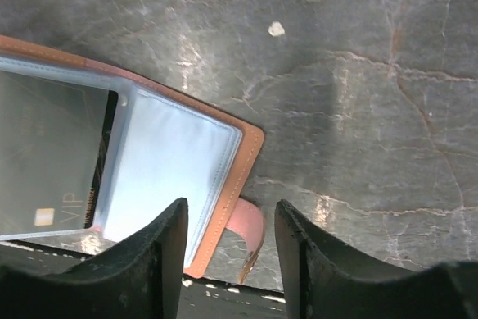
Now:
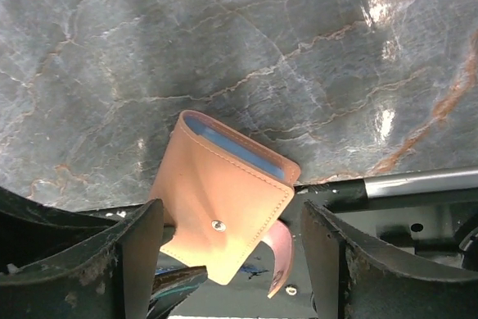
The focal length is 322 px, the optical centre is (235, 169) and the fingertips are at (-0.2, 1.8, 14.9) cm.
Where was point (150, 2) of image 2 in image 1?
[362, 109]
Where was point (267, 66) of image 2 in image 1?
[442, 209]
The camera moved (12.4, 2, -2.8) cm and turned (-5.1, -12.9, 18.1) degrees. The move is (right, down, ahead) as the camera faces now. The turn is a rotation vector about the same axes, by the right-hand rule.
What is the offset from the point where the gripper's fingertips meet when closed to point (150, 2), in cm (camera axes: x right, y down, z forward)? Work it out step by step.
Match in image 1: (362, 109)
Lens distortion: small
Without the rotation = (362, 109) rotated by (5.1, 12.9, -18.1) degrees = (424, 15)
Parallax in x = 424 − 150 = 274 px
Pixels from centre = 424 − 235 = 189 px
Depth = (focal length × move right − pixels from centre × move ahead) / parallax = (322 × 12.4 − 189 × (-2.8)) / 274 = (3992.8 − (-529.2)) / 274 = 4522 / 274 = 16.5 cm
Right of the camera = (x − centre x) × depth / focal length = (150 − 235) × 16.5 / 322 = -4.4 cm
Down from the camera = (y − centre y) × depth / focal length = (2 − 169) × 16.5 / 322 = -8.6 cm
Offset = (right, down, depth) − fingertips = (-4.4, -8.6, 16.5) − (-0.2, 1.8, 14.9) = (-4.2, -10.4, 1.6) cm
Between the fingers? no
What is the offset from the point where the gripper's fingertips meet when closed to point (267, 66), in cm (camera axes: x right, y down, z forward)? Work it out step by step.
Match in image 1: (442, 209)
Lens distortion: small
Without the rotation = (442, 209) rotated by (5.1, 12.9, -18.1) degrees = (562, 93)
Parallax in x = 562 − 267 = 295 px
Pixels from centre = 562 − 235 = 327 px
Depth = (focal length × move right − pixels from centre × move ahead) / parallax = (322 × 12.4 − 327 × (-2.8)) / 295 = (3992.8 − (-915.6)) / 295 = 4908.4 / 295 = 16.6 cm
Right of the camera = (x − centre x) × depth / focal length = (267 − 235) × 16.6 / 322 = 1.6 cm
Down from the camera = (y − centre y) × depth / focal length = (66 − 169) × 16.6 / 322 = -5.3 cm
Offset = (right, down, depth) − fingertips = (1.6, -5.3, 16.6) − (-0.2, 1.8, 14.9) = (1.8, -7.1, 1.7) cm
Between the fingers? no
